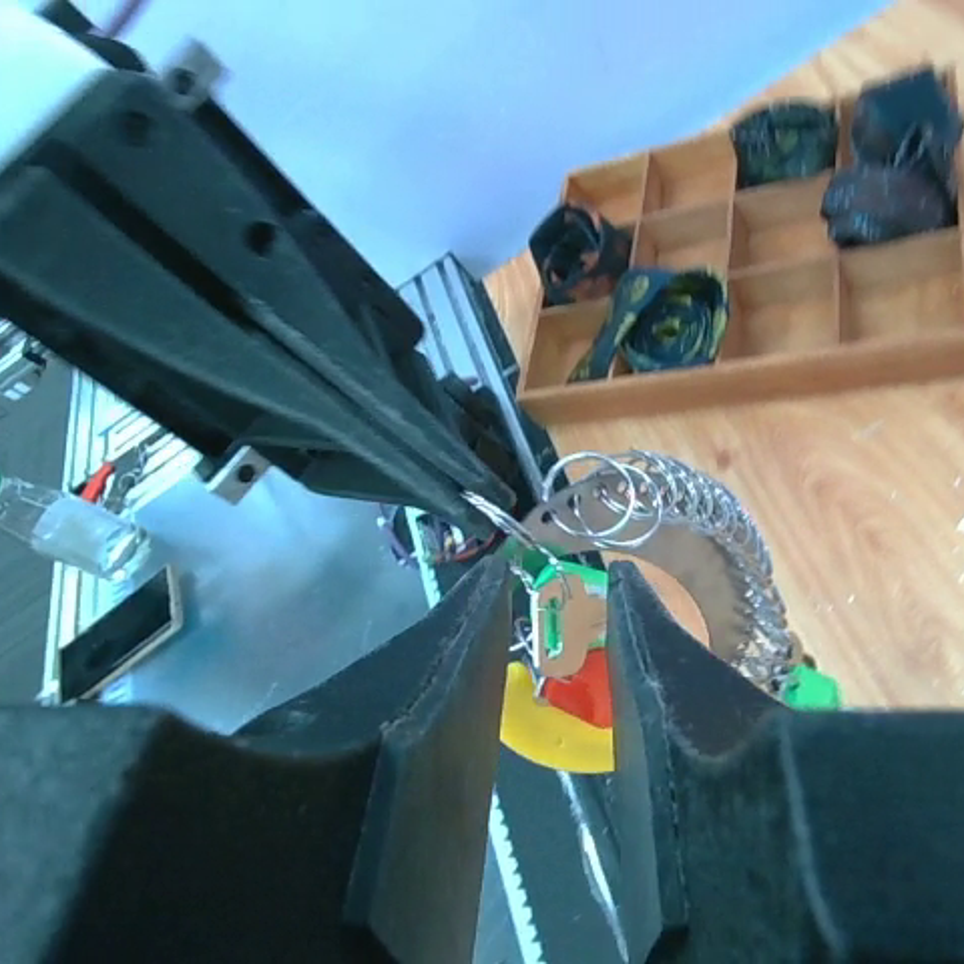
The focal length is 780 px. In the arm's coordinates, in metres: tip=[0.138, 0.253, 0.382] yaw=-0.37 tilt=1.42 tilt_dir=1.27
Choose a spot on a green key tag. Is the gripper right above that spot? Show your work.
Green key tag: pixel (567, 621)
Where the gripper would land: (846, 817)
Gap right in the picture ≈ -0.016 m
Gap up in the picture ≈ 0.008 m
Picture right, in the arm's axes = (cos(yaw), sin(yaw)) = (cos(-0.37), sin(-0.37)) = (0.932, -0.362)
Picture up, in the arm's axes = (-sin(yaw), cos(yaw)) = (0.362, 0.932)
Move = gap right × picture right + gap up × picture up = -0.016 × (0.932, -0.362) + 0.008 × (0.362, 0.932) = (-0.012, 0.013) m
Goal = tip + move = (0.138, 0.253) + (-0.012, 0.013) = (0.126, 0.266) m
Length of the move = √((-0.012)² + 0.013²) = 0.018 m
Lined up (within 0.02 m)? 0.018 < 0.02, so yes
